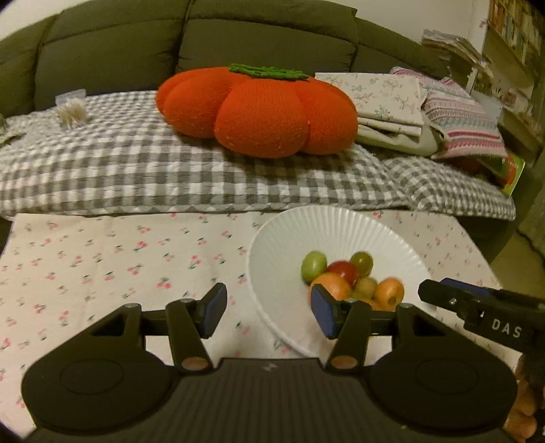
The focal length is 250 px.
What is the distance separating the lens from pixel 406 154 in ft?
1.78

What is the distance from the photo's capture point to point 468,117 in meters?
0.50

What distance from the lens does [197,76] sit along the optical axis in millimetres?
328

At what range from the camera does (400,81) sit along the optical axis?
21.22 inches

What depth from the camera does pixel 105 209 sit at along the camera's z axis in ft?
0.95

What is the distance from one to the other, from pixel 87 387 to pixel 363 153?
21.10 inches

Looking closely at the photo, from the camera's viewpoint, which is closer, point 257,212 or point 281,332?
point 281,332

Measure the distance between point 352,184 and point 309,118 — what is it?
0.427 ft

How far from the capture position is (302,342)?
18.4 cm

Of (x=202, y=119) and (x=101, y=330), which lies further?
(x=202, y=119)

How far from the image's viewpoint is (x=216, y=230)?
313 millimetres

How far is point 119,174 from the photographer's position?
11.71 inches

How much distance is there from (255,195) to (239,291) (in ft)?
0.46

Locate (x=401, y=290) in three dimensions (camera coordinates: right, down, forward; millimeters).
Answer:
(134, 63, 230)

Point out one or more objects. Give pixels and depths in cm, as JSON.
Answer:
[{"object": "orange pumpkin cushion", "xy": [258, 109], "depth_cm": 30.0}, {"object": "cherry-print cloth", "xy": [118, 258], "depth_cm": 25.6}, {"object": "white ribbed plate", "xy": [306, 231], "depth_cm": 30.2}, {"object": "grey checked blanket", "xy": [170, 170], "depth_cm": 32.0}]

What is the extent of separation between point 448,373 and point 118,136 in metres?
0.45

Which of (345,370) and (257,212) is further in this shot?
(257,212)

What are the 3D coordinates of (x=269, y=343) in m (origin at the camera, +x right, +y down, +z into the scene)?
(0.000, 0.105, 0.216)
